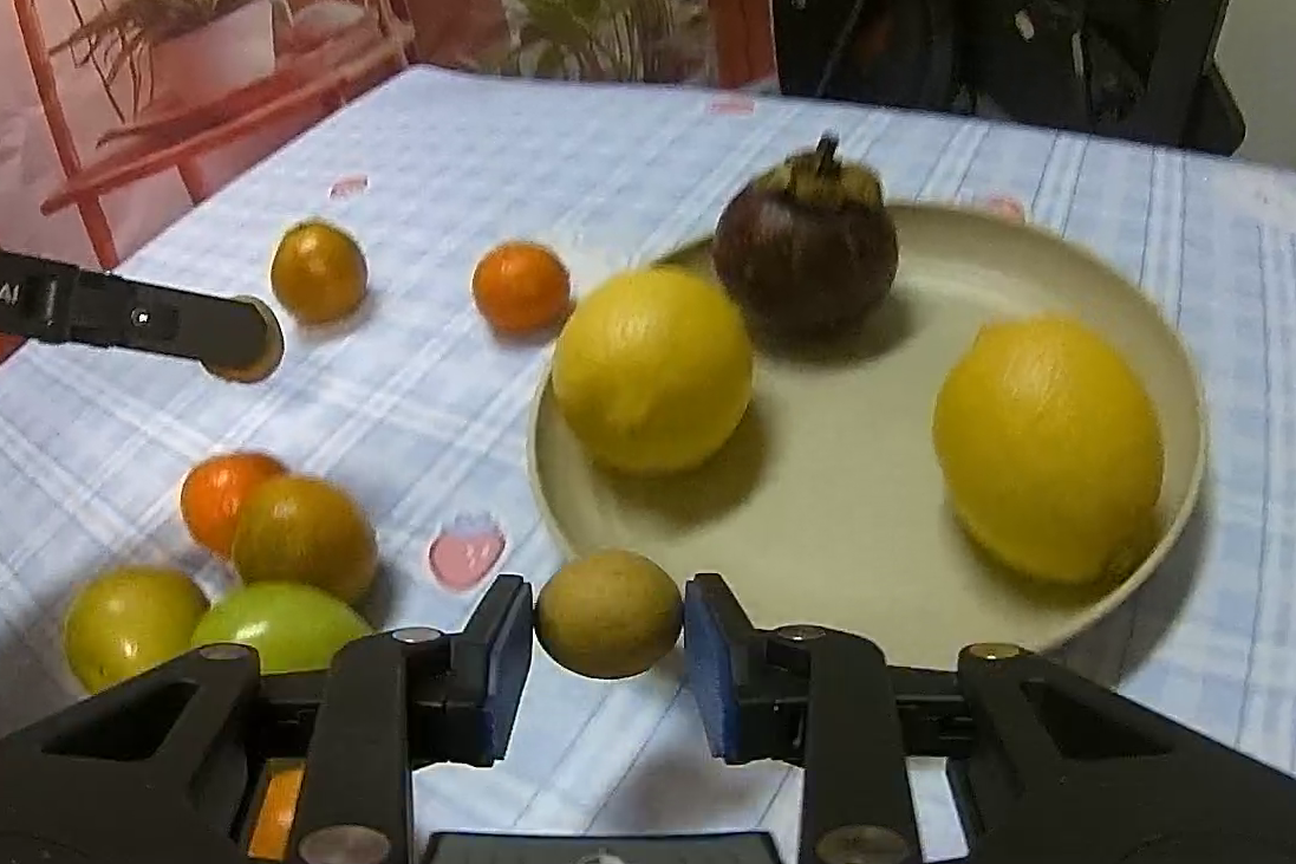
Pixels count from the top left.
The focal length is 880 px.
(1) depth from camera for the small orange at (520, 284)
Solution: About 32.3cm
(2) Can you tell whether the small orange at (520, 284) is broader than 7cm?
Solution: No
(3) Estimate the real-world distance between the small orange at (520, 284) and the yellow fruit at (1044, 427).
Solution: About 20.0cm
